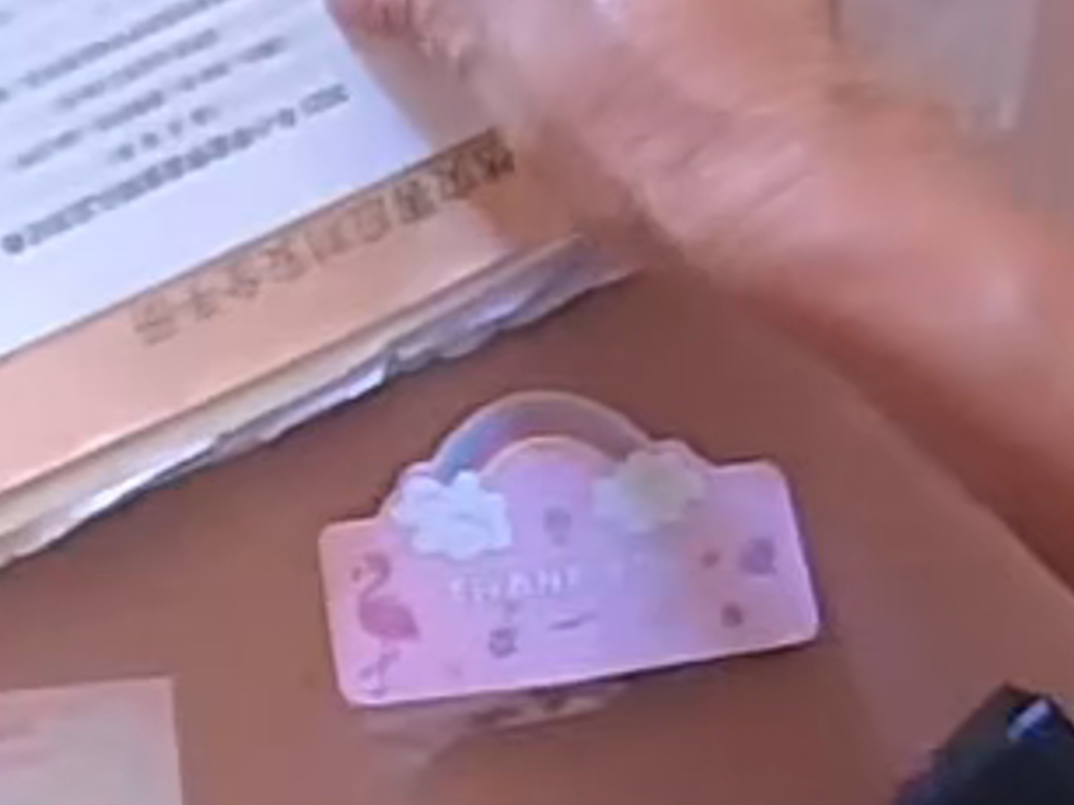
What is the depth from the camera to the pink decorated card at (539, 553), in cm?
42.5
